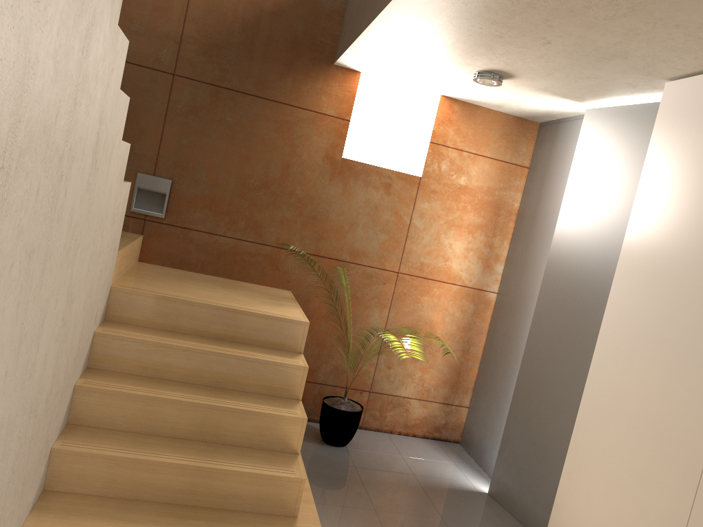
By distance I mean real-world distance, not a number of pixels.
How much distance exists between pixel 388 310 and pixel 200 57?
2170mm

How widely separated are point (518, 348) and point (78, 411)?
279 centimetres

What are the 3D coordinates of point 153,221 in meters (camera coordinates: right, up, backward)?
(-1.33, 0.28, -4.07)

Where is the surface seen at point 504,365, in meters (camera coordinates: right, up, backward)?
(1.08, -0.72, -4.32)

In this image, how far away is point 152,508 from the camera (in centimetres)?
249

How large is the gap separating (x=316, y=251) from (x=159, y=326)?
4.68 ft

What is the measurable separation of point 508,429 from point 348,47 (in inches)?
101

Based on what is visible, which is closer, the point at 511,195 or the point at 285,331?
the point at 285,331

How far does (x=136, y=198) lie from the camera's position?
159 inches

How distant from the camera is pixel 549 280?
3.75 m

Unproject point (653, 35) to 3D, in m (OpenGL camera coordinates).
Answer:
(1.21, 0.92, -2.44)

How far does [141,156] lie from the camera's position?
4.00 meters

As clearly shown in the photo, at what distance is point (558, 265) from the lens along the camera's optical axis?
3.70 metres

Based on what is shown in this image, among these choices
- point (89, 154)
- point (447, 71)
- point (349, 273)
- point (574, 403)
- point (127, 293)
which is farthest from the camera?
point (349, 273)

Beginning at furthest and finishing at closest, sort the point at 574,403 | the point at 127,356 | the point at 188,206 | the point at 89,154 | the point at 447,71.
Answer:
the point at 188,206
the point at 447,71
the point at 574,403
the point at 127,356
the point at 89,154

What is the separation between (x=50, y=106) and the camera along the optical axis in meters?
1.51

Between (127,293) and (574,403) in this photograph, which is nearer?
(127,293)

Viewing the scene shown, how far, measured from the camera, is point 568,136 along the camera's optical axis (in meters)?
4.11

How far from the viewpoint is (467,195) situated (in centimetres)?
450

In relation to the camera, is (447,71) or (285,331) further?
(447,71)

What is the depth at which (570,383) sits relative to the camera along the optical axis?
136 inches

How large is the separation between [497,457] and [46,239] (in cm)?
311

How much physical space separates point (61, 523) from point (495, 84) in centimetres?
309
